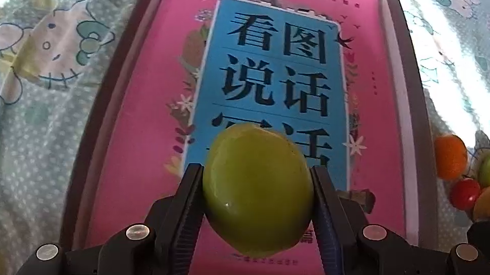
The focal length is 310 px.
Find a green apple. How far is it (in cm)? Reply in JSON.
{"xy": [257, 191], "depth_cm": 9.6}
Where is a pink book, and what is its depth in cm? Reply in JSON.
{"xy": [267, 70], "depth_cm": 23.6}
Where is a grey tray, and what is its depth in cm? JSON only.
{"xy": [414, 100], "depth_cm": 23.3}
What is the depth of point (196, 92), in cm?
21.2
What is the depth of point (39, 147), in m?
0.163
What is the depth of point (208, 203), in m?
0.101
